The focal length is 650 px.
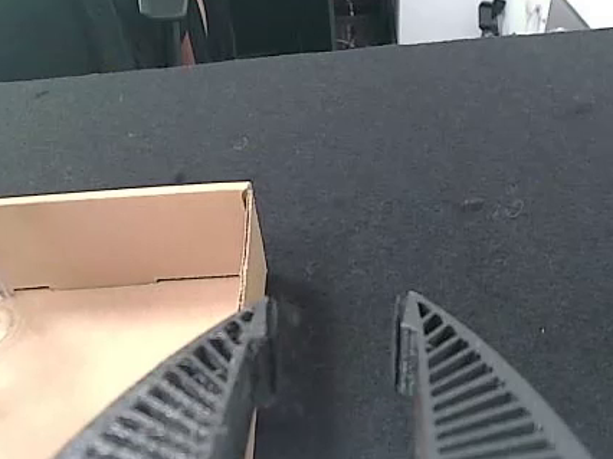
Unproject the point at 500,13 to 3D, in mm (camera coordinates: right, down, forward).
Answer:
(468, -522, 1550)

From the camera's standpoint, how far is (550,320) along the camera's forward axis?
0.857 ft

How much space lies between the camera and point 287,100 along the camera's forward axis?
407mm

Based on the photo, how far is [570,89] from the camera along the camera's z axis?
0.379m

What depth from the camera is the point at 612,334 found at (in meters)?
0.253

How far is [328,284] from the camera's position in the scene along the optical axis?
289 millimetres

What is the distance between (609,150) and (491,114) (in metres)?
0.067

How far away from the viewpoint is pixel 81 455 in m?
0.095

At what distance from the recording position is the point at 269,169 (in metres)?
0.357

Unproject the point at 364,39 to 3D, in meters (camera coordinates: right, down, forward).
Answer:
(0.170, -0.555, 1.882)

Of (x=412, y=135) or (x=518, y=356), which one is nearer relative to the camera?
(x=518, y=356)

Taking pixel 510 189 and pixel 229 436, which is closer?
pixel 229 436

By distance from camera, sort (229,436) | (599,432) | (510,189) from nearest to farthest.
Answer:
1. (229,436)
2. (599,432)
3. (510,189)

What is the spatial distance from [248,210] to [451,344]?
0.511ft

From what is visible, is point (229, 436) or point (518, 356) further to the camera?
point (518, 356)

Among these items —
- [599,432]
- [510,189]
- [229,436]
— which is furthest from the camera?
[510,189]

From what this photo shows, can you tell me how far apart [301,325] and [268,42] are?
1489 millimetres

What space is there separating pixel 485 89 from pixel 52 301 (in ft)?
0.876

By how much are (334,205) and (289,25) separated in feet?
4.662

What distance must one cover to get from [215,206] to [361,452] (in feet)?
0.365

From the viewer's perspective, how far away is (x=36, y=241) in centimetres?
28.2

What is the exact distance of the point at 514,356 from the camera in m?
0.251

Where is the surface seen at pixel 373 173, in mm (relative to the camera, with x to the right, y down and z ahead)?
(35, -30, 343)
